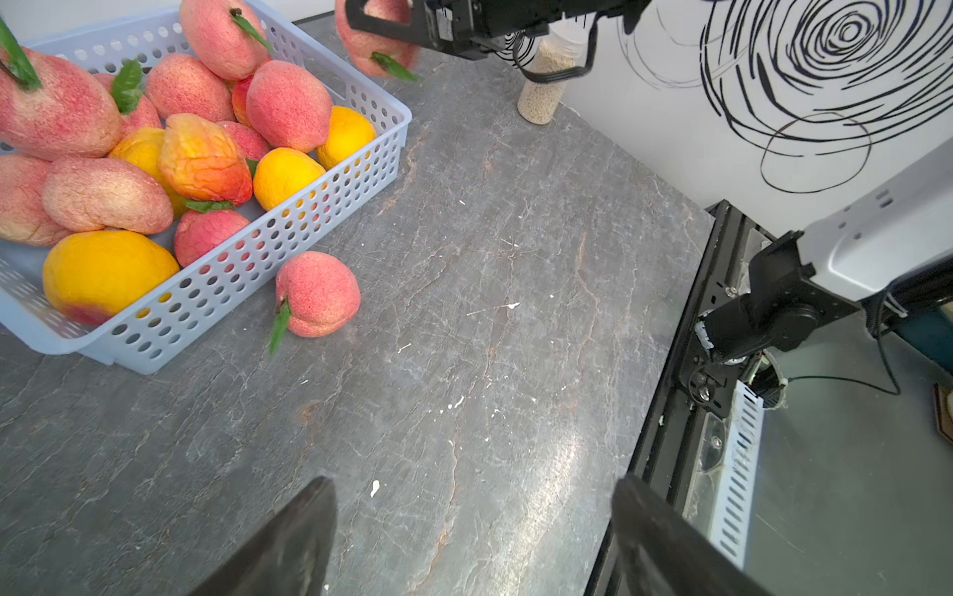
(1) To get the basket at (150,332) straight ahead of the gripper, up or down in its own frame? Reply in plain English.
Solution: For pointing at the basket at (150,332), the required vertical shift in the gripper's frame is down.
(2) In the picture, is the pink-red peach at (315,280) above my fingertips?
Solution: Yes.
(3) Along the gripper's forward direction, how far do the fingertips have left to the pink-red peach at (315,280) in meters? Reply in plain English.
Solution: Counting only the direction the gripper points, the pink-red peach at (315,280) is ahead of the jaw tips by 0.194 meters.
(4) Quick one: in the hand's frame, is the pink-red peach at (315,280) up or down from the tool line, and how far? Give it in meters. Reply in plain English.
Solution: The gripper's vertical error to the pink-red peach at (315,280), expressed in its own frame, is 0.024 meters down.
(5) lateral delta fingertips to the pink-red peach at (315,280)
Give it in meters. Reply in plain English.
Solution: The left/right gap between the gripper fingers and the pink-red peach at (315,280) measures 0.132 meters left.
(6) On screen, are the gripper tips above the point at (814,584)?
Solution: Yes.
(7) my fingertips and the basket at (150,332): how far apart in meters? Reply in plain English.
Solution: Right now, the basket is 0.273 meters from the gripper tips.
